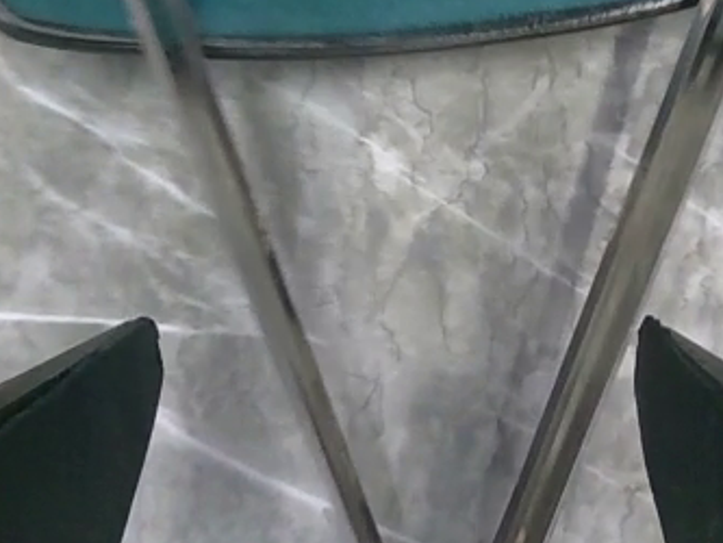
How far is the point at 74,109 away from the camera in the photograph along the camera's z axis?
0.171 m

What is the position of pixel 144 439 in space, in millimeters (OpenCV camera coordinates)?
(-36, 28, 147)

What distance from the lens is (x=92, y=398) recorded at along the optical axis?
0.410 feet

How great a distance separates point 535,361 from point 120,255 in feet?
0.304

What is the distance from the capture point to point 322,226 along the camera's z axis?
179 millimetres

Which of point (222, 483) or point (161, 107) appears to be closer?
point (161, 107)

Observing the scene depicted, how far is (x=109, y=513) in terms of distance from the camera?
0.432 ft

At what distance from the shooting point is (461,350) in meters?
0.190

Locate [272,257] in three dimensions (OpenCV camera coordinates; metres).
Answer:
(-0.019, -0.003, 0.182)

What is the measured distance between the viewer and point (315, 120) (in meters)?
0.170

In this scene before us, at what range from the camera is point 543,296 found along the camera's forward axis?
18.4 cm

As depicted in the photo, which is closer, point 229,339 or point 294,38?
point 294,38

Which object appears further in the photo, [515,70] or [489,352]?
[489,352]

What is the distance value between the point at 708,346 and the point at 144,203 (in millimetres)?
127

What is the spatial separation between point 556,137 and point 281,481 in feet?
0.335

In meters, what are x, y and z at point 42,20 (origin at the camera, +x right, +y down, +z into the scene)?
(-0.052, -0.041, 0.140)

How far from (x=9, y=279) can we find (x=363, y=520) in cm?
9.8

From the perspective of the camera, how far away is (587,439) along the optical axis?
0.198m

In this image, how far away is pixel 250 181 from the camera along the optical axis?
0.176m

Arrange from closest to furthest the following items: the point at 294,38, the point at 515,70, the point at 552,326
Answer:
the point at 294,38
the point at 515,70
the point at 552,326

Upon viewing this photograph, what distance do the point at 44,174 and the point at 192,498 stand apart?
83mm

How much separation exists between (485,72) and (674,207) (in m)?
0.049

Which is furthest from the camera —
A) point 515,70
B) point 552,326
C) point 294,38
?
point 552,326
